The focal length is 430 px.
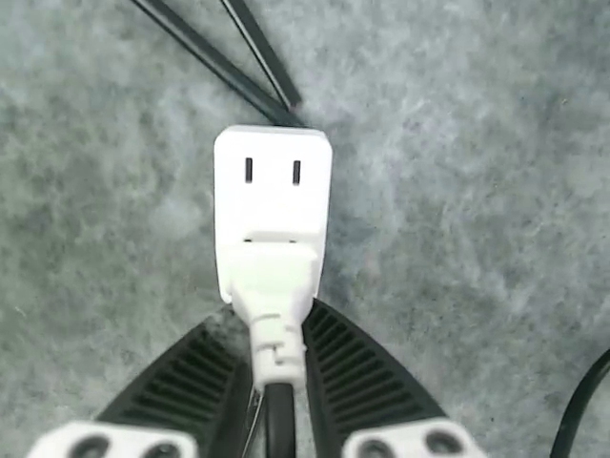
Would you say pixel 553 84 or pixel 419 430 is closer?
pixel 419 430

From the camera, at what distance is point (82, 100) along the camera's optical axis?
12.1cm

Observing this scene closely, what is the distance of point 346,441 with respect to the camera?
0.256 ft

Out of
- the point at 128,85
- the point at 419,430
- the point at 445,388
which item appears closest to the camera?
the point at 419,430

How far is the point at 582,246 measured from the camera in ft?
0.45

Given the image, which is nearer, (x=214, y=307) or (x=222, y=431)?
(x=222, y=431)

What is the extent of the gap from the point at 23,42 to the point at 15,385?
4.12 inches

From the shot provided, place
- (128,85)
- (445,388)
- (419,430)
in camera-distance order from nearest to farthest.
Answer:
1. (419,430)
2. (128,85)
3. (445,388)

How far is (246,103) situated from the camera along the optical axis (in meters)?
0.12

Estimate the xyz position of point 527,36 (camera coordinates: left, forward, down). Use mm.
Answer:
(-61, 124, -55)

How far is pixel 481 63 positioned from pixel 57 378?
163mm

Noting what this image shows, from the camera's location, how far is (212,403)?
0.284 feet

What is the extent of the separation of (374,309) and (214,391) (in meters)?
0.06

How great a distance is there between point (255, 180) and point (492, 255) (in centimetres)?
7.9

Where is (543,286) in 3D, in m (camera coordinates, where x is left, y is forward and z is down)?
(-0.074, 0.140, 0.019)

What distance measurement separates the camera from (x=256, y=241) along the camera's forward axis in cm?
11.5

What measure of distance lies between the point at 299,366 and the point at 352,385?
12mm

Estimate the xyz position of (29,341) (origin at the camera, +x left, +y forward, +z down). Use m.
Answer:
(0.090, 0.135, 0.035)

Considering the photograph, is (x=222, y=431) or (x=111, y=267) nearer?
(x=222, y=431)

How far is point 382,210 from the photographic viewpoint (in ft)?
0.43

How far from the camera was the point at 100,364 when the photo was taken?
13.8cm

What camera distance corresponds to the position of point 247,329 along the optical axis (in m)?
0.11

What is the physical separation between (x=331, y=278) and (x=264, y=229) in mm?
31
